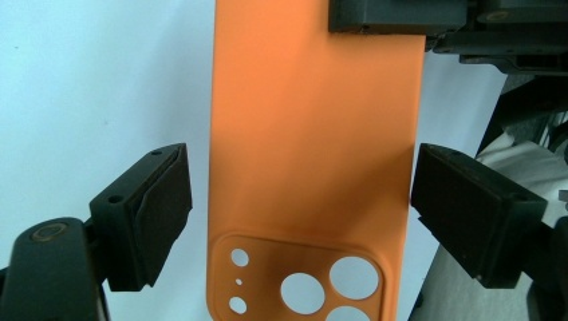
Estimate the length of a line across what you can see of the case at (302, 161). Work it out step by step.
True size ≈ 6.9 cm
Opposite edges: (211, 158), (412, 165)
Size in the image = √((412 - 211)² + (165 - 158)²) = 201 px
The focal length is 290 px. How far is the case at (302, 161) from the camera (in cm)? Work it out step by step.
Distance = focal length · true size / size in the image = 290 · 6.9 / 201 = 10.0 cm
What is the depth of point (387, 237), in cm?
10.1
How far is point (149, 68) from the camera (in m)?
0.188
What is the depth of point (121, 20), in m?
0.183
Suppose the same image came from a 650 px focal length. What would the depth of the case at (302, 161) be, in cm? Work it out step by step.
Distance = focal length · true size / size in the image = 650 · 6.9 / 201 = 22.3 cm
